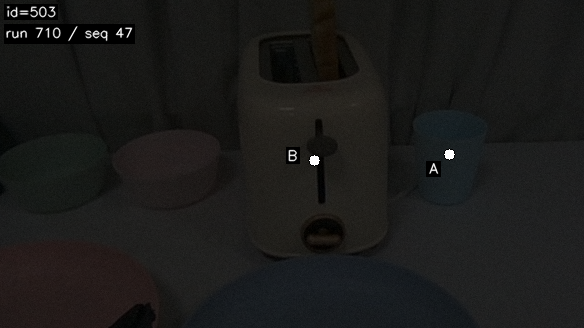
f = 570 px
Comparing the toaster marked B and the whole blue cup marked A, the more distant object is the whole blue cup.
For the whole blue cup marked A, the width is 0.065 m.
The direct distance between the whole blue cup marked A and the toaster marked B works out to 0.168 m.
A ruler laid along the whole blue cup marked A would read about 0.103 m.
